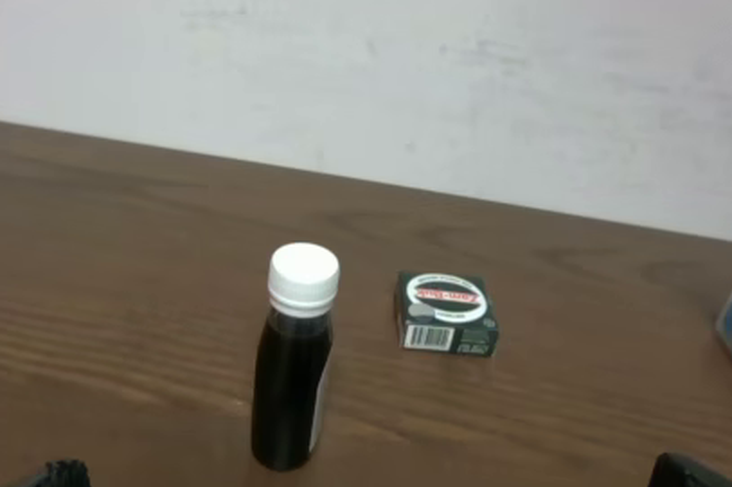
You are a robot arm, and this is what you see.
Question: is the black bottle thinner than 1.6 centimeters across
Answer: Nope

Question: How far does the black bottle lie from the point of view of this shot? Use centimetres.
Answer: Around 26.4 centimeters

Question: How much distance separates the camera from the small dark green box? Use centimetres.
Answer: Around 38.6 centimeters

